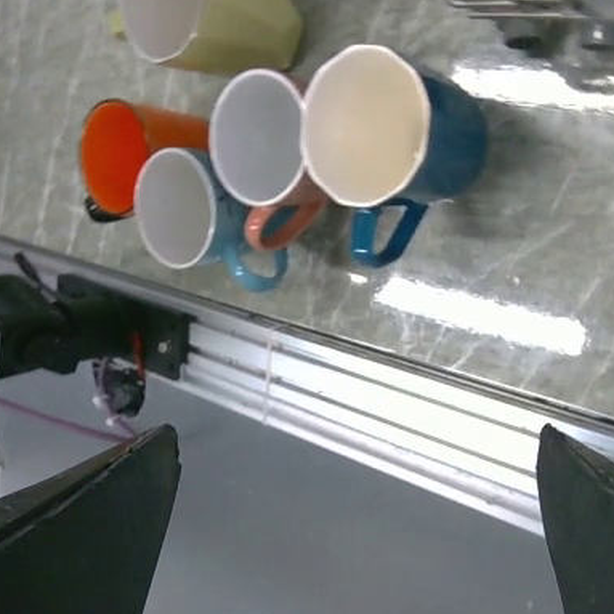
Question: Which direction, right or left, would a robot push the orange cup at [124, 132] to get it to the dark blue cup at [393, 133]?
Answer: right

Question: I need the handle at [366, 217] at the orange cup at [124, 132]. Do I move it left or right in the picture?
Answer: left

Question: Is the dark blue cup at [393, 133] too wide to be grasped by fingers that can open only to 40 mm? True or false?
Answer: true

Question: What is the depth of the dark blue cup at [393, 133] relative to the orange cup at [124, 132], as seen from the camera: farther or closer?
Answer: closer

